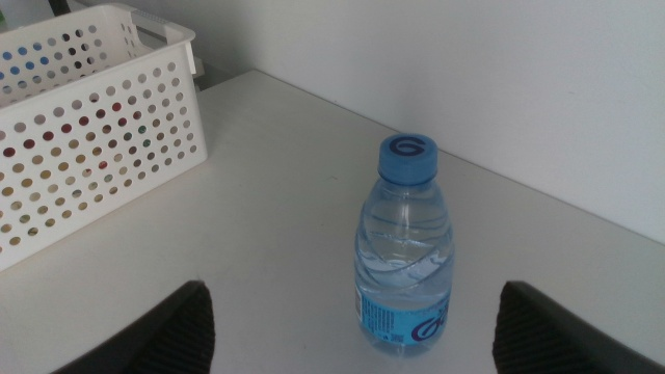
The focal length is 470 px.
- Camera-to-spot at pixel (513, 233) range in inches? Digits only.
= 17
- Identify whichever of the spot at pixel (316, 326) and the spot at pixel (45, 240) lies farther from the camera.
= spot at pixel (45, 240)
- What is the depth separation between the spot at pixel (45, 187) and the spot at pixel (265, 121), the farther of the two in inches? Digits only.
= 8
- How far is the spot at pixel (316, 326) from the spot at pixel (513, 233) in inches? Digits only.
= 8
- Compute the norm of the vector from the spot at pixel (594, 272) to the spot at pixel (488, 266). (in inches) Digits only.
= 3
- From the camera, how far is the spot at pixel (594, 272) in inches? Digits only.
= 15
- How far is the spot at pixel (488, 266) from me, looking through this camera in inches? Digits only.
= 16
